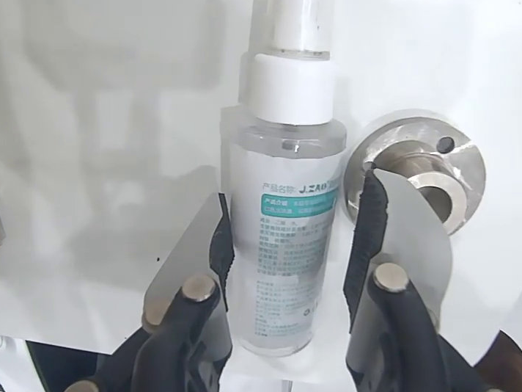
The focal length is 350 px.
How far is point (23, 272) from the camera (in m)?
0.18
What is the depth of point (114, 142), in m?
0.14
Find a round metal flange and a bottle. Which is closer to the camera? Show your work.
Round metal flange: at (424, 150), depth ≈ 13.6 cm
Bottle: at (287, 144), depth ≈ 10.9 cm
Depths: 10.9 < 13.6
Closer to the camera: bottle
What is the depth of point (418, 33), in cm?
11.9
